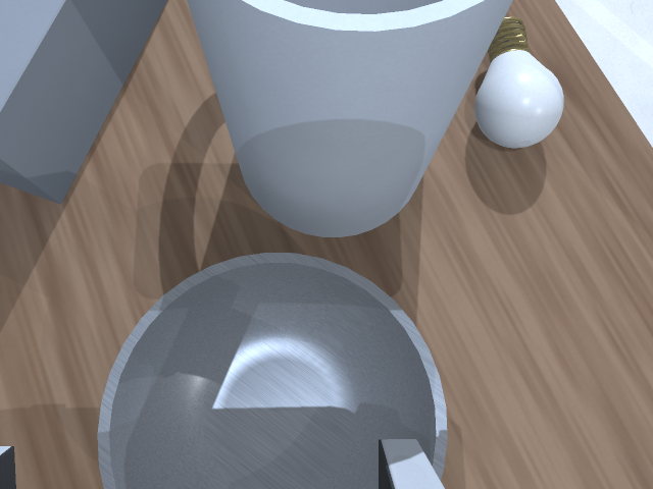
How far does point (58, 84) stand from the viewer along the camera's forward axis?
164 mm

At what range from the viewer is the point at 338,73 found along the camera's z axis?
0.091m

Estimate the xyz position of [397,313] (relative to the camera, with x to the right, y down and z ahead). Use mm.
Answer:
(20, 19, 150)

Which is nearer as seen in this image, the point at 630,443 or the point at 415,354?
the point at 415,354

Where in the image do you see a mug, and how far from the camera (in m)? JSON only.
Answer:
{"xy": [340, 98], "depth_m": 0.099}

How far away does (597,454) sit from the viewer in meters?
0.170

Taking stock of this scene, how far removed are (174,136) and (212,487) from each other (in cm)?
11.9

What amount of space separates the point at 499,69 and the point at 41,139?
0.488 feet

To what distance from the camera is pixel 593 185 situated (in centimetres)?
19.4

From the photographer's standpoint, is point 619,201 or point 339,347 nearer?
point 339,347

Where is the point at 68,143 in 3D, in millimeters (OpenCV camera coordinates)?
(-86, -34, 179)

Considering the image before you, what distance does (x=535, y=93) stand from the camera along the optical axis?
0.563 ft

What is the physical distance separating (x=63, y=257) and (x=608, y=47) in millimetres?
218

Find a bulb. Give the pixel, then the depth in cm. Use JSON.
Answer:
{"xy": [516, 92], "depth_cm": 17.3}

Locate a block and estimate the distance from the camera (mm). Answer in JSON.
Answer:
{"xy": [62, 83], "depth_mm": 165}

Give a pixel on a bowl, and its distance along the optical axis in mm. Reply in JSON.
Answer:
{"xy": [268, 382], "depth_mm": 169}

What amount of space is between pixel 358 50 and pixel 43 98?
117mm

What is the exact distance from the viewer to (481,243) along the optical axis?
0.187 meters

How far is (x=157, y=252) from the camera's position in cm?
18.4

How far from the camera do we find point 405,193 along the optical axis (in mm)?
168
